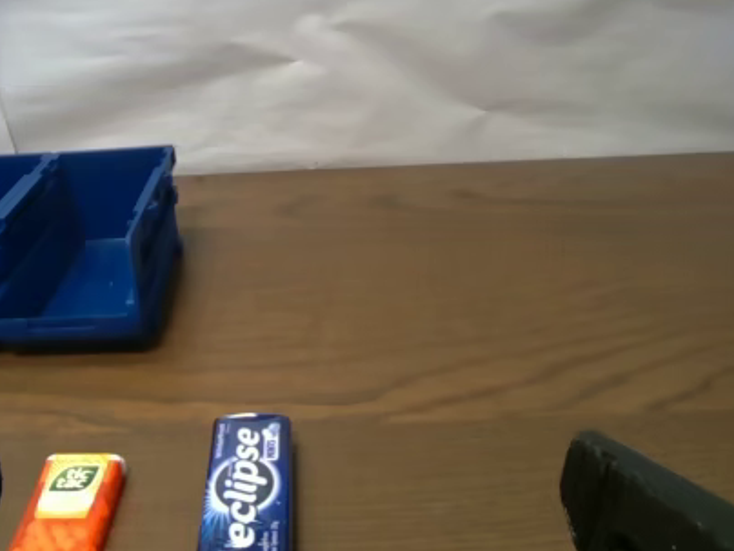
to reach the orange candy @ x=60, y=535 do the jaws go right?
no

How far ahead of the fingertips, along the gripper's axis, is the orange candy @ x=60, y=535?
Roughly 8.9 centimeters ahead of the tips.

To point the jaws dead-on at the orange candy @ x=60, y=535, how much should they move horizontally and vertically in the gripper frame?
Move the gripper 9.8 centimeters to the left and 15.4 centimeters down.

